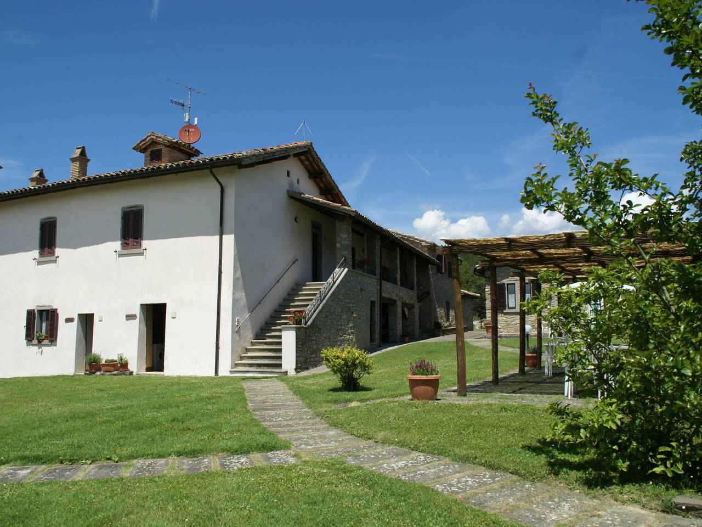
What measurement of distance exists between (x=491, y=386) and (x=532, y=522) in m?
6.89

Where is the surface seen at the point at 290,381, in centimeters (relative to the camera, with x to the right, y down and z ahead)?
(-139, 272, 1257)

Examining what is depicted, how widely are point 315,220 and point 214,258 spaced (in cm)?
632

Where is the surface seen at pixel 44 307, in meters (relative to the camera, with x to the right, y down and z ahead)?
(-10.10, 1.46, 17.94)

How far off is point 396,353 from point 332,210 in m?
5.35

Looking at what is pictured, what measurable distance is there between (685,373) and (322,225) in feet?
59.6

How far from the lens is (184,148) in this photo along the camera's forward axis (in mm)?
19188

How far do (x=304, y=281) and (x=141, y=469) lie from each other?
14312 mm

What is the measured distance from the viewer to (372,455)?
5.62 metres

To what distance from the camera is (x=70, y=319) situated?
680 inches

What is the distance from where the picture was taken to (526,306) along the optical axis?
18.8 ft

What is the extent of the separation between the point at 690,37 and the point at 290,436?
574cm

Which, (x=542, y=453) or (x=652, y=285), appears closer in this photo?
(x=652, y=285)

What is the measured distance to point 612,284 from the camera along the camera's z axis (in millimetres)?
4926

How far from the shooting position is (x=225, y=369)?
14820mm

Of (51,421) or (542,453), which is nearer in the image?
(542,453)

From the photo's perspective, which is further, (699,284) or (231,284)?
(231,284)

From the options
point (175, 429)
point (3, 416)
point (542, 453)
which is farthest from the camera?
point (3, 416)

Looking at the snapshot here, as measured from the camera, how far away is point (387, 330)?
24.2 m

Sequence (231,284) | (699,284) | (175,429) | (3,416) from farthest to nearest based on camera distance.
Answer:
1. (231,284)
2. (3,416)
3. (175,429)
4. (699,284)

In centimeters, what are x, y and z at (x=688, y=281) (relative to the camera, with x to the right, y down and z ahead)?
(265, 14, 429)

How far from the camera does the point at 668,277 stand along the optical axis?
14.7ft

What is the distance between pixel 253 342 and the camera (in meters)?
15.7
